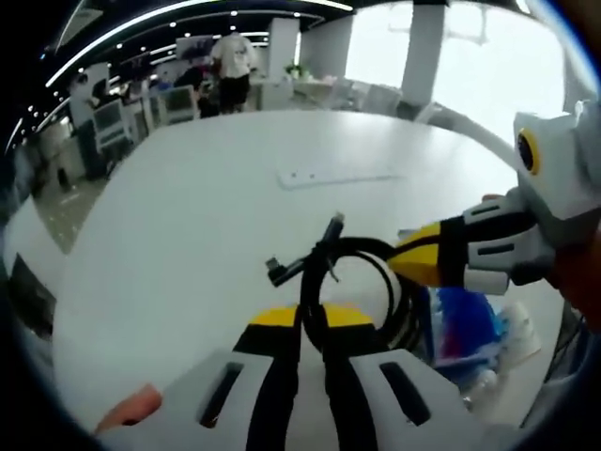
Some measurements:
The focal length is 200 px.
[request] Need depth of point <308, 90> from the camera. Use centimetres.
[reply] Roughly 260.2 centimetres from the viewpoint.
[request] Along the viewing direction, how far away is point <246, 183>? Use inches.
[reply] Close to 13.0 inches.
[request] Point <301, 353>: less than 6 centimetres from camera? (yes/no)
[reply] No.
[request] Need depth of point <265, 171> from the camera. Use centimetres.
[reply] Somewhere near 36.6 centimetres.
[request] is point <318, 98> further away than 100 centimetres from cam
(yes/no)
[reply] Yes.
